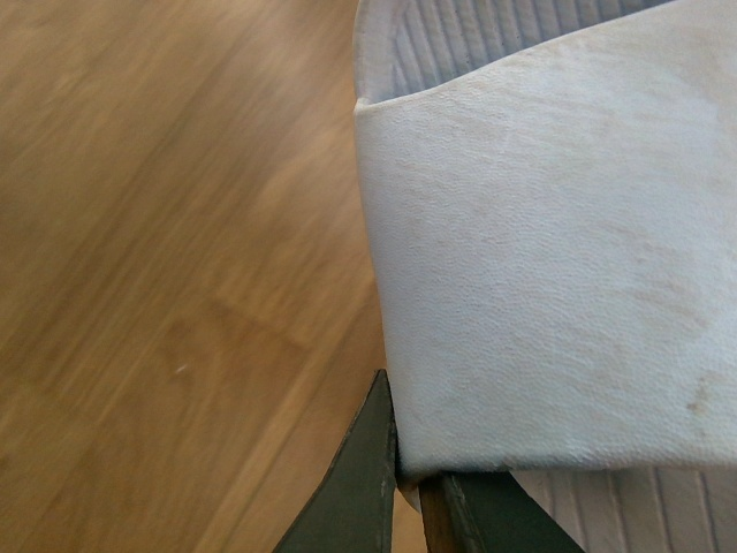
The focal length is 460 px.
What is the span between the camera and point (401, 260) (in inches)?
3.15

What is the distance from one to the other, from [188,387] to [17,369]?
137 mm

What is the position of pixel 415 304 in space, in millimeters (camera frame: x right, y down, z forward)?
(8, 4, 77)

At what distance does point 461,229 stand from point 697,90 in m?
0.04

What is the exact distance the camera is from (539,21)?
103mm

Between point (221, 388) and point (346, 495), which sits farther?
point (221, 388)

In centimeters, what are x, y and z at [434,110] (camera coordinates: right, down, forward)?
(1.2, -3.2, 8.5)

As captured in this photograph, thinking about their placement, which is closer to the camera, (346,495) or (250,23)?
(346,495)

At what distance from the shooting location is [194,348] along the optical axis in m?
0.36

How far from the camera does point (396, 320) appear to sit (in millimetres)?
80

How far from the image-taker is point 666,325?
63 mm

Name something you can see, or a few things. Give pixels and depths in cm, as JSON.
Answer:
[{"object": "pale slide", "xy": [540, 277], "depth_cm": 6.9}]

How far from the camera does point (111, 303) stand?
368mm

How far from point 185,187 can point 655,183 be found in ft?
1.28

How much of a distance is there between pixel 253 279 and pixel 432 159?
0.31 metres

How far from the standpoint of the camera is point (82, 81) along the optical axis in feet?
1.44

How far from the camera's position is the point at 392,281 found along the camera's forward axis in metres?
0.08

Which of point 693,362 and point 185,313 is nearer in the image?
point 693,362
